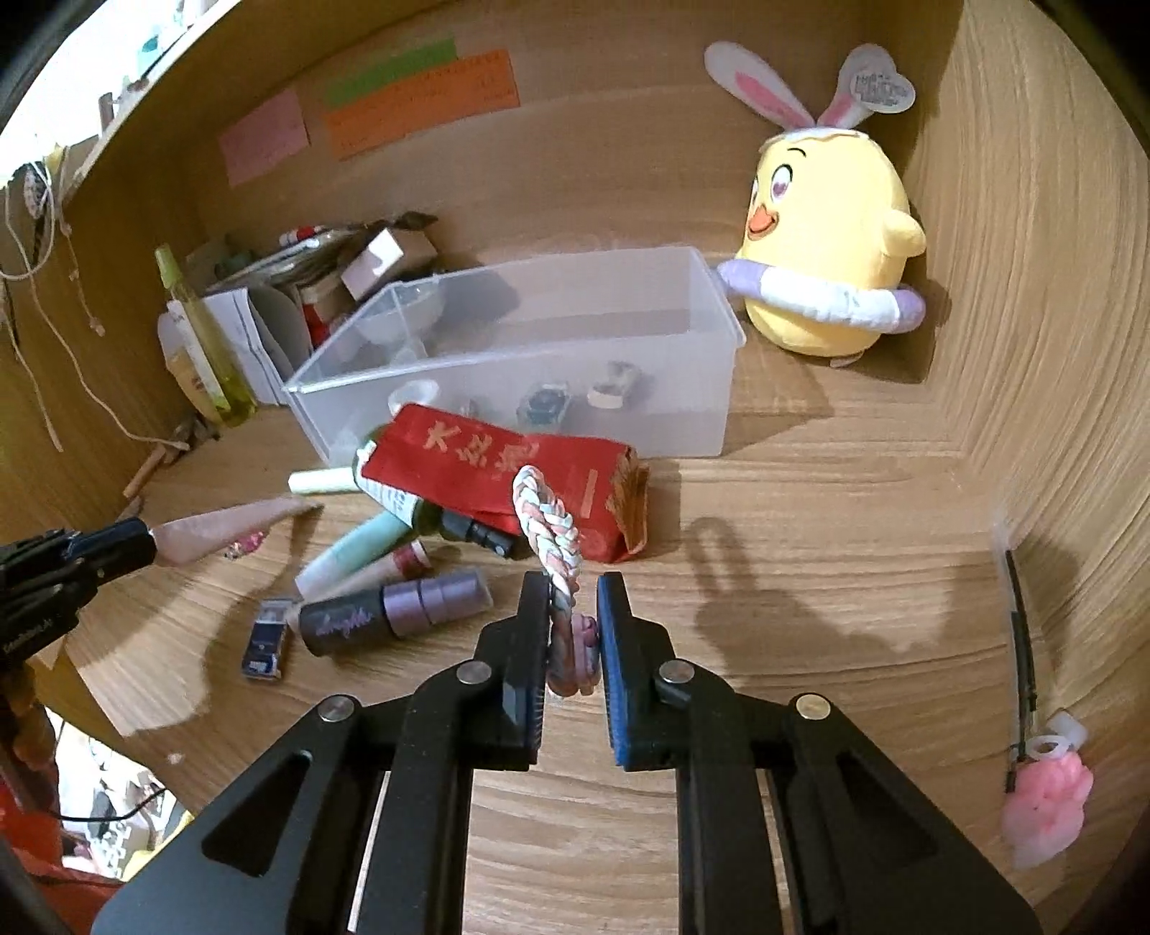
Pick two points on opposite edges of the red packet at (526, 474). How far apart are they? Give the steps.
True size ≈ 13.5 cm
Endpoints: (385, 427), (645, 514)
Size in pixels = √((645 − 385)² + (514 − 427)²) = 274 px
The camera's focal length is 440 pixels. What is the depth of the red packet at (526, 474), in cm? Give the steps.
Distance from the camera = focal length × true size / size in pixels = 440 × 13.5 / 274 = 21.7 cm
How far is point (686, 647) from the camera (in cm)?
16.3
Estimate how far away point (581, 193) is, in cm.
35.0
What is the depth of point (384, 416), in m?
0.24
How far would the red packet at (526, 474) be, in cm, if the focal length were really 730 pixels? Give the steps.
Distance from the camera = focal length × true size / size in pixels = 730 × 13.5 / 274 = 36.0 cm
